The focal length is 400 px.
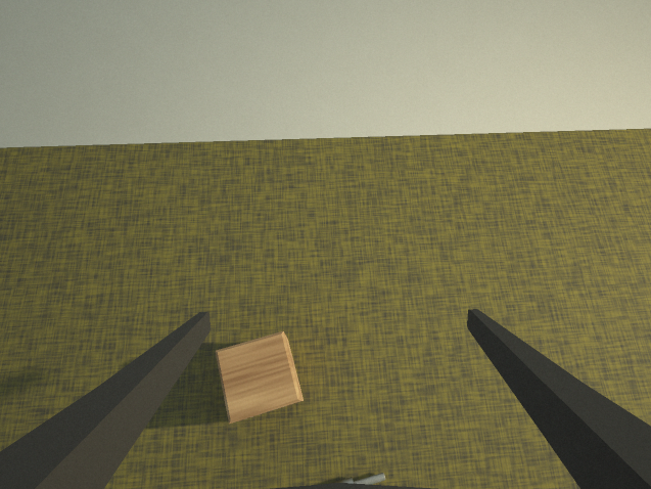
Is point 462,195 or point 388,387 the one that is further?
point 462,195

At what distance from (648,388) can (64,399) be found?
0.36m

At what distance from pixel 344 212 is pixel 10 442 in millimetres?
240

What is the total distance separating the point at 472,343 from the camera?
250 millimetres

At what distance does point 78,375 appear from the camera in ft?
0.79

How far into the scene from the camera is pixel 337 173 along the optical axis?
11.56 inches

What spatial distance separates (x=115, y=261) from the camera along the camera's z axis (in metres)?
0.27

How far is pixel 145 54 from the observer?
46.20 inches

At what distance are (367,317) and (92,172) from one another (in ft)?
0.72

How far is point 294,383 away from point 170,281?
0.11 metres

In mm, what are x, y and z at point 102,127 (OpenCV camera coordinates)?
(-588, -309, 1080)

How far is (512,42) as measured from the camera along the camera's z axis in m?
1.22

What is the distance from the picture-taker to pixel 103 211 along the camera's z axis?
0.917 feet

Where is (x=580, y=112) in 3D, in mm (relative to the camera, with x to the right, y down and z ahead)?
(738, -381, 1129)

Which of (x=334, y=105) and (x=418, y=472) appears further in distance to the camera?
(x=334, y=105)

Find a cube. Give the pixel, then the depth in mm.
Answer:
[258, 376], 205 mm

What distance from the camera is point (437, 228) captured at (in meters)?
0.28

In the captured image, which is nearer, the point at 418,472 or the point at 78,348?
the point at 418,472
